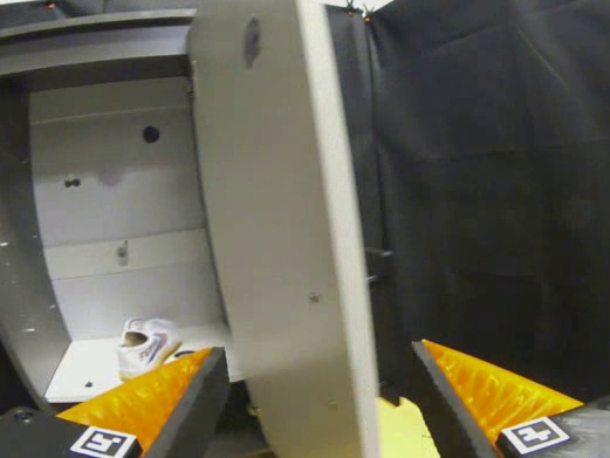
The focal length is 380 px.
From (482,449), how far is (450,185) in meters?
1.036

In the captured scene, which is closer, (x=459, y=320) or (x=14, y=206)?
(x=14, y=206)

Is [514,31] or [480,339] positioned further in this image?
[480,339]

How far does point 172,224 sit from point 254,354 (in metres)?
0.398

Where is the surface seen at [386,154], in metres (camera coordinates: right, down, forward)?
(0.268, -0.278, 1.212)

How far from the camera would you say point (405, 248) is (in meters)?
1.212

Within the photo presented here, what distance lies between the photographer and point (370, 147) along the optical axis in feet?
3.979

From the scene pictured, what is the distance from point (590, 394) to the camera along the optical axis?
2.202ft

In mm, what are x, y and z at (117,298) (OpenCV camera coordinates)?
(-384, 172, 717)

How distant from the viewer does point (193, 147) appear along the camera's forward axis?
75.8 cm

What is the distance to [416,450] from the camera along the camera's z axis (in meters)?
0.641

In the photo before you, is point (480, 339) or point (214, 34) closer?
point (214, 34)

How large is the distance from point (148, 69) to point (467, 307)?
1.048 m

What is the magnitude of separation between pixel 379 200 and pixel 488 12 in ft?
2.459

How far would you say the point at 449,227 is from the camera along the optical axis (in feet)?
3.439

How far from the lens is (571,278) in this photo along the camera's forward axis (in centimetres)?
72.8

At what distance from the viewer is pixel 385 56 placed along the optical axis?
113.8cm

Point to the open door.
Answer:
(286,219)

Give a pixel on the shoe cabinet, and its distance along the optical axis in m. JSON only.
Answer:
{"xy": [87, 207], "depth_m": 0.684}
